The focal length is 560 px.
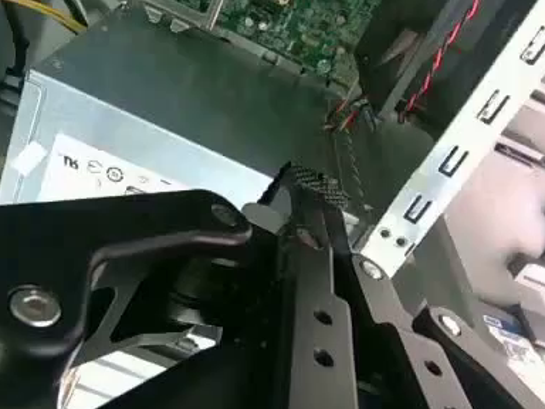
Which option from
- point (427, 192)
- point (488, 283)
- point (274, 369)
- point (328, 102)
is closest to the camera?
point (274, 369)

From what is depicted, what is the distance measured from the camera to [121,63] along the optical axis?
0.787 ft

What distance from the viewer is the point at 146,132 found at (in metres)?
0.21

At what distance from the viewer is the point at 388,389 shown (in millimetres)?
96

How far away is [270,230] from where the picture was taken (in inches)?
5.28

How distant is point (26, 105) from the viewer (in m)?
0.21

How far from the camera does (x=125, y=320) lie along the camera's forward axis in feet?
0.34

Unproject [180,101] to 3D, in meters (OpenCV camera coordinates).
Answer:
(-0.038, -0.043, 0.236)

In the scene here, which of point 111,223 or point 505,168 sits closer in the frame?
point 111,223

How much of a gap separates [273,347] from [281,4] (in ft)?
0.87

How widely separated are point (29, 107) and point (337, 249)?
0.14 metres

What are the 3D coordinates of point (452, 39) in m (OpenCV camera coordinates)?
(0.058, -0.053, 0.183)

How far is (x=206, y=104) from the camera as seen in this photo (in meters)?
0.25

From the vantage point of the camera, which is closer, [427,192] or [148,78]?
[427,192]

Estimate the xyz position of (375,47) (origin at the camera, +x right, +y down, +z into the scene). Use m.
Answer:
(0.047, -0.071, 0.261)

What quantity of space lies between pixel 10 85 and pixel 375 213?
0.26 metres

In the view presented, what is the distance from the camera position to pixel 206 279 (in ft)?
0.37

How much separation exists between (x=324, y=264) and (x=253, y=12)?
0.24 m

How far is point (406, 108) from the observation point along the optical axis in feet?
0.67

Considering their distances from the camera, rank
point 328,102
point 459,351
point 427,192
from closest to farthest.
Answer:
point 459,351, point 427,192, point 328,102

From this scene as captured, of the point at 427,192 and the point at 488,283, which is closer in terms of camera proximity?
the point at 427,192

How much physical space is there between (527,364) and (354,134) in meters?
0.22

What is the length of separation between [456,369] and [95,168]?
157mm
